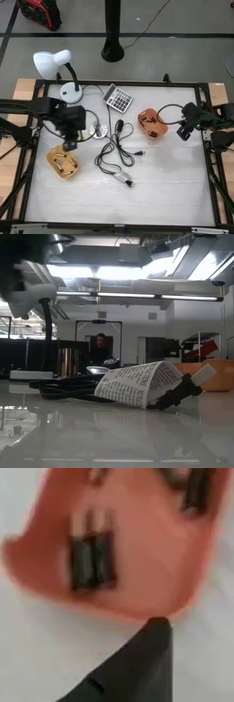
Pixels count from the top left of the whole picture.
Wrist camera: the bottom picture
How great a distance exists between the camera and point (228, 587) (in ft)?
0.958

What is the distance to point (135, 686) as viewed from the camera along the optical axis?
0.073 metres

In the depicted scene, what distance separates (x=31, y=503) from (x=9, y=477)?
24 mm

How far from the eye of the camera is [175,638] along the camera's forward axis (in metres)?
0.289

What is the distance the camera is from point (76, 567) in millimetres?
290

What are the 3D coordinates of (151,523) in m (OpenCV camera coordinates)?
(0.023, -0.039, 0.302)

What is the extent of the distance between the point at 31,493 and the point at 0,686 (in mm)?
123

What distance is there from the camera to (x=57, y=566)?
29.7cm

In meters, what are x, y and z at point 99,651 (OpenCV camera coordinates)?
(-0.009, 0.040, 0.294)

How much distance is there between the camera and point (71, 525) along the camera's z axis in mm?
298

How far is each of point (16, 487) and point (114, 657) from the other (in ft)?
0.849

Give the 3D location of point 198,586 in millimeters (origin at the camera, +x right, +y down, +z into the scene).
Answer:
(41, 1, 234)

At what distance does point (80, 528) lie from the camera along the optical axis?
0.969 feet

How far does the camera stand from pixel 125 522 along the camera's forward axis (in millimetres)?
303

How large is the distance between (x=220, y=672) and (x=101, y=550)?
0.102 meters

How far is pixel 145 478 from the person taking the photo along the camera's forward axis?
30.9cm

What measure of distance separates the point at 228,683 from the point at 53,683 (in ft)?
0.342
